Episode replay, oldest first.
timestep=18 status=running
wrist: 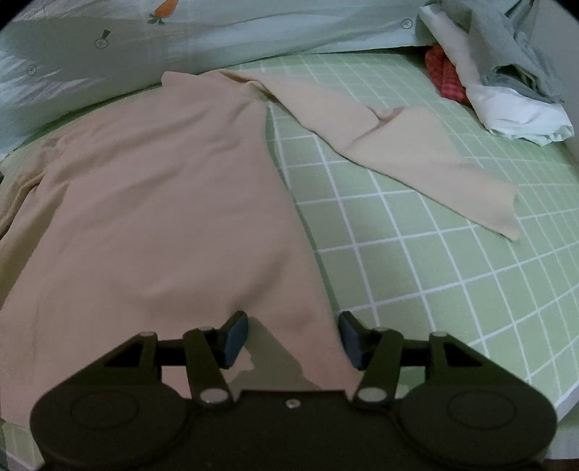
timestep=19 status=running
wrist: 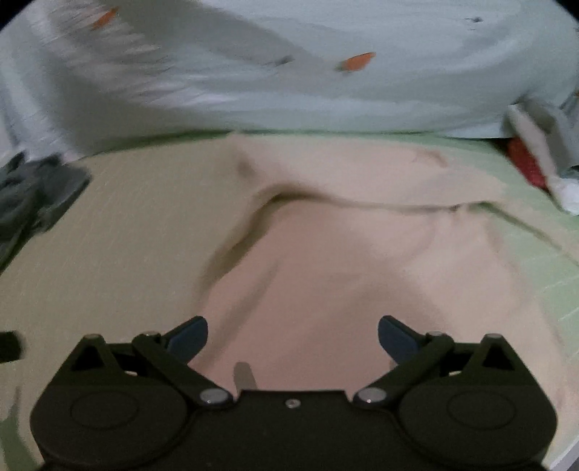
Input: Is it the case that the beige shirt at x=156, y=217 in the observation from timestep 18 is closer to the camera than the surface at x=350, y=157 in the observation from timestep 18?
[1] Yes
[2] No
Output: [1] Yes
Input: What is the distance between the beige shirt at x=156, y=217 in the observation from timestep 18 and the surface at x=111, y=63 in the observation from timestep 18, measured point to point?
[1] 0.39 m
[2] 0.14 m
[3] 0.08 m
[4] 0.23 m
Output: [1] 0.39 m
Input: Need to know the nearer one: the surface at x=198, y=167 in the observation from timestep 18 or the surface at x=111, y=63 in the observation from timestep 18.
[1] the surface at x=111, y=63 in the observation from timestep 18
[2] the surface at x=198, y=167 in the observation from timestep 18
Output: [2] the surface at x=198, y=167 in the observation from timestep 18
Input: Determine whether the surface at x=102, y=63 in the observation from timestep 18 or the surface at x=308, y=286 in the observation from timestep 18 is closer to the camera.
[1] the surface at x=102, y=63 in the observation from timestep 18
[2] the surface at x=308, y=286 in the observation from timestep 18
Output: [2] the surface at x=308, y=286 in the observation from timestep 18
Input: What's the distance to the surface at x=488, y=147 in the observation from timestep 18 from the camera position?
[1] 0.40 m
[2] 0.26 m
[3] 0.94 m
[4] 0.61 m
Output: [2] 0.26 m
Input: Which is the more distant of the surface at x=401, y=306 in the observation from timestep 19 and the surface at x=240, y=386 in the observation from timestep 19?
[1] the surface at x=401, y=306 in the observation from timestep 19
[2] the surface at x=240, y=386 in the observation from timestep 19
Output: [1] the surface at x=401, y=306 in the observation from timestep 19
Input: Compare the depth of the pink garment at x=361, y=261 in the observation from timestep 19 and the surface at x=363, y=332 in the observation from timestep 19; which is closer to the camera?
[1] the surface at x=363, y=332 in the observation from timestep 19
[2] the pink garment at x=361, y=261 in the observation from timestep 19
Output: [1] the surface at x=363, y=332 in the observation from timestep 19
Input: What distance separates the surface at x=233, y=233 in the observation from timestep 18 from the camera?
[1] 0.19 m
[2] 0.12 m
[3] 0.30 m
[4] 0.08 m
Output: [1] 0.19 m
